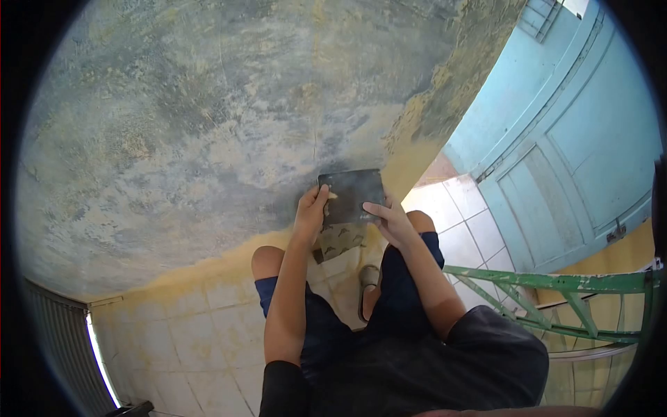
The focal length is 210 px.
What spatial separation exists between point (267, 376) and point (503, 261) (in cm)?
145.6

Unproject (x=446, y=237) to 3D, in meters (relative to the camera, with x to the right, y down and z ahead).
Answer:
(0.597, 0.165, 1.123)

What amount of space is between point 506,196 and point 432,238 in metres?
1.021

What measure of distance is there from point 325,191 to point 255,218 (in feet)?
0.799

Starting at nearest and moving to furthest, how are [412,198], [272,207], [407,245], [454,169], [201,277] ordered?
1. [407,245]
2. [272,207]
3. [201,277]
4. [412,198]
5. [454,169]

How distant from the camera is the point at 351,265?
100.4 centimetres

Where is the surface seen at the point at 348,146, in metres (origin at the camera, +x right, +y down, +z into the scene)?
(0.013, -0.135, 0.452)

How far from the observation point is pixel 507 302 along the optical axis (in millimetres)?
995

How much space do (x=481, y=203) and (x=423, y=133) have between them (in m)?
1.106

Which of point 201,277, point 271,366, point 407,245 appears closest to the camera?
point 271,366

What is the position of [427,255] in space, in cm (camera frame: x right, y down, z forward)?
(17.9, 9.7, 41.8)

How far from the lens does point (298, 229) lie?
0.410 meters

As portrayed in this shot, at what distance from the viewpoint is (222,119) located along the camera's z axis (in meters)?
0.263

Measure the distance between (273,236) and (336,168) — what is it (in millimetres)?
448

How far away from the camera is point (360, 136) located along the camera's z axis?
1.422 ft

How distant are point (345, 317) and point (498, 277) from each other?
0.649m

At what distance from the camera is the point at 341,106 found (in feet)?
1.117

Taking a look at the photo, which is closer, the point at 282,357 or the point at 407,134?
the point at 282,357

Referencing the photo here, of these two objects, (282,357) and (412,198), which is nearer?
(282,357)

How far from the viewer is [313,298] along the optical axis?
1.662 ft

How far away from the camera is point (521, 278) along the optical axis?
0.417 metres

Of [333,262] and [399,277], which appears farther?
[333,262]

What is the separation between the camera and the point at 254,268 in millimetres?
452
